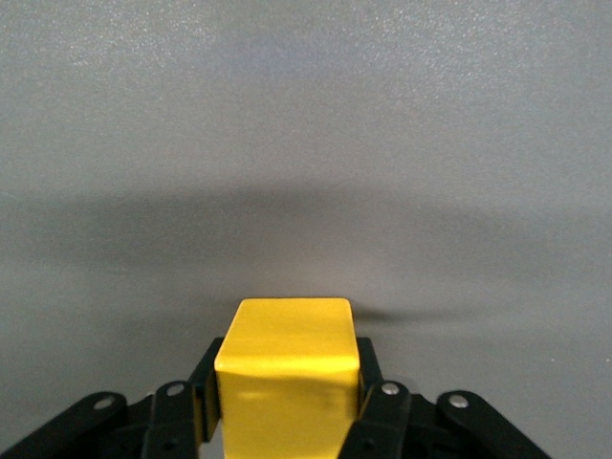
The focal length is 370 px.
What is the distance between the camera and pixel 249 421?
0.123 m

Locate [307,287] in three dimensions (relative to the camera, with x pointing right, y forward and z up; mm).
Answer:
(-1, 168, -26)

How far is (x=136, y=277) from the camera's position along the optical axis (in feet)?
0.550

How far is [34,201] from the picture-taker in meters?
0.159

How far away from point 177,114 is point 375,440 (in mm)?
135

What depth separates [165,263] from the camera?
0.166 meters

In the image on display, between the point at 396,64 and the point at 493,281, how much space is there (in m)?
0.104

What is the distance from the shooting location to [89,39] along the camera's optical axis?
0.144 meters

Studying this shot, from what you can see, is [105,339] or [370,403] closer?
[370,403]

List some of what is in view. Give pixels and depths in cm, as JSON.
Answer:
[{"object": "yellow block", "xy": [287, 349], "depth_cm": 12.4}]

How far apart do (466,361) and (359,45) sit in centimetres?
15.0

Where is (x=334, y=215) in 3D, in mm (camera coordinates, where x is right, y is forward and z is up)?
(11, 160, 7)

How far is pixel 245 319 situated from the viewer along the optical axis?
0.472ft

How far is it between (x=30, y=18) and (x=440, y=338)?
0.714ft

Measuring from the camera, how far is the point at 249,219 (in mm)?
161

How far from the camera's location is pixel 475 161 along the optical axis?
154mm

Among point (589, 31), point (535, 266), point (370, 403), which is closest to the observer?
point (370, 403)
